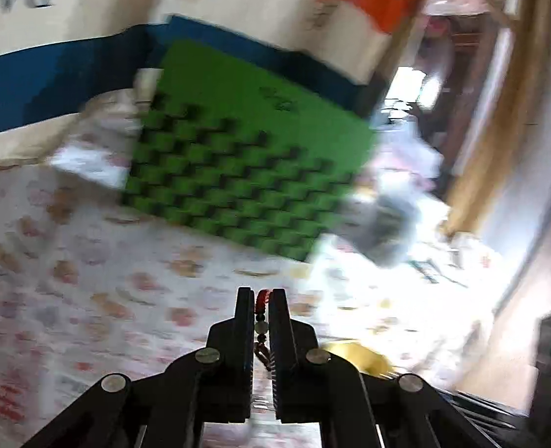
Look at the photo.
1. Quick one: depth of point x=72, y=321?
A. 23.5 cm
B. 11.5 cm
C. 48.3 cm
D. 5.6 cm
A
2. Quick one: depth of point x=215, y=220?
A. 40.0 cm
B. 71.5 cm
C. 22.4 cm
C
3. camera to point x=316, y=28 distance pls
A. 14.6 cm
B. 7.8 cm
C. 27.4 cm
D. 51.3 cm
C
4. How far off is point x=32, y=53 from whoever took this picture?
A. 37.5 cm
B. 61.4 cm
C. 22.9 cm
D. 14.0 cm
D
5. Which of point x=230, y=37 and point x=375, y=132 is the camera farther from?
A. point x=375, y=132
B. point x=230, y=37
B
